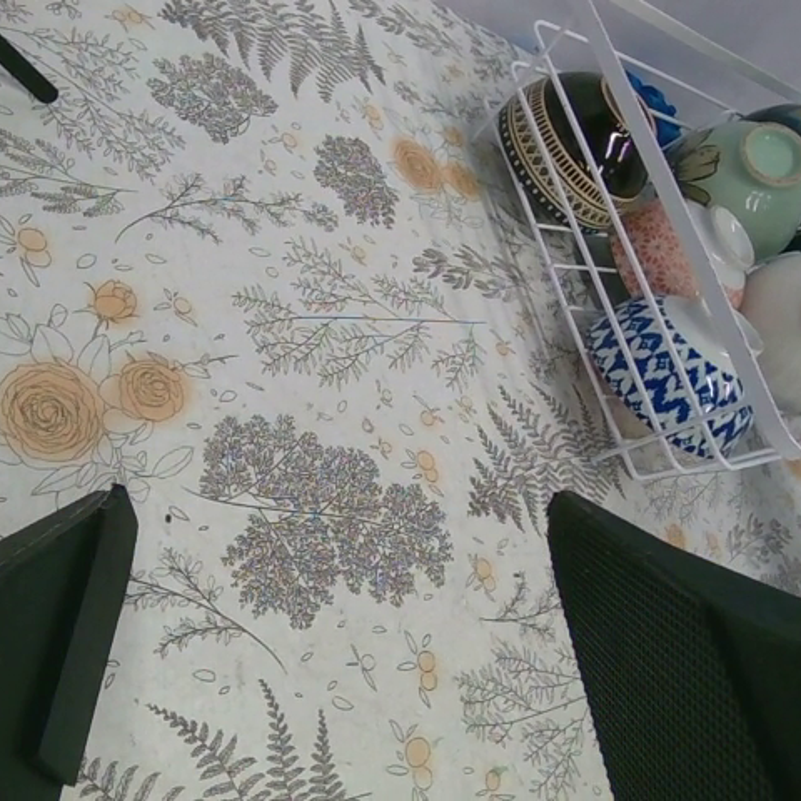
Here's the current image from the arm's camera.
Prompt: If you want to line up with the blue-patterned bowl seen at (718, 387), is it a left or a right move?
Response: It's right for the blue-patterned bowl seen at (718, 387).

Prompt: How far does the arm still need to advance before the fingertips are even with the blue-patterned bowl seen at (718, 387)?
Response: Roughly 18.4 centimetres.

